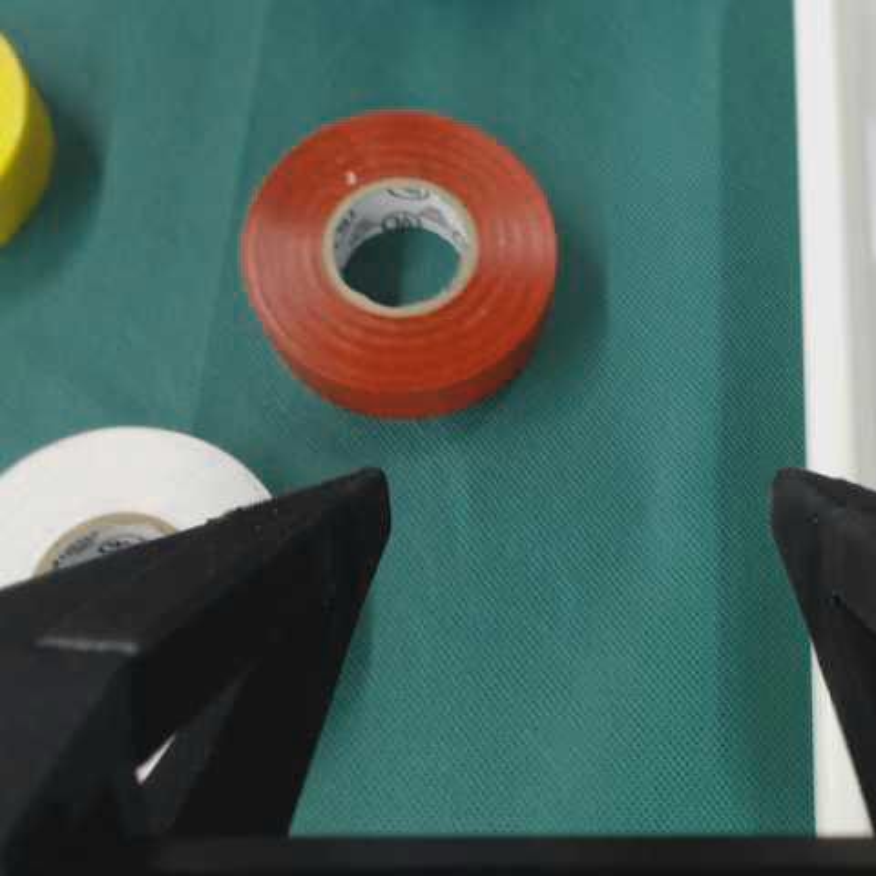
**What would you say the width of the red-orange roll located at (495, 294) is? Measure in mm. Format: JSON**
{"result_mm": 73}

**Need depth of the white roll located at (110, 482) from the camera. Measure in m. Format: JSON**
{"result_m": 0.255}

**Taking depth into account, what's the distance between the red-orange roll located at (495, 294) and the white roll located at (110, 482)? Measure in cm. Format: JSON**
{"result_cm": 9.5}

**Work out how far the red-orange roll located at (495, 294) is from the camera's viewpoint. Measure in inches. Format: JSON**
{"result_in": 10.9}

